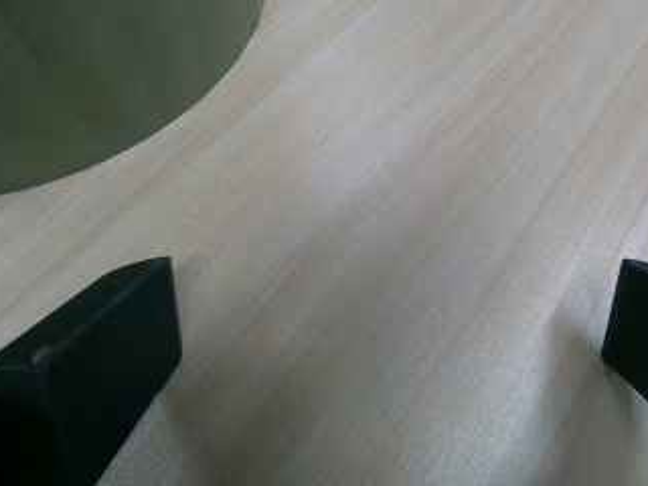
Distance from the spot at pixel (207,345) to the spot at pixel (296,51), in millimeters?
Approx. 96 mm

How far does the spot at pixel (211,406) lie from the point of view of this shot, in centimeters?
Approx. 9.7 cm

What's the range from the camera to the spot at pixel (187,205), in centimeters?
Approx. 12.0 cm

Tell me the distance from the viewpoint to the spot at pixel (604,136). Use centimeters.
Approx. 12.2 cm

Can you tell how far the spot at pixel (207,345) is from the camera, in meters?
Approx. 0.103 m

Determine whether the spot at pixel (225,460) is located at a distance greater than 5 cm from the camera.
Yes

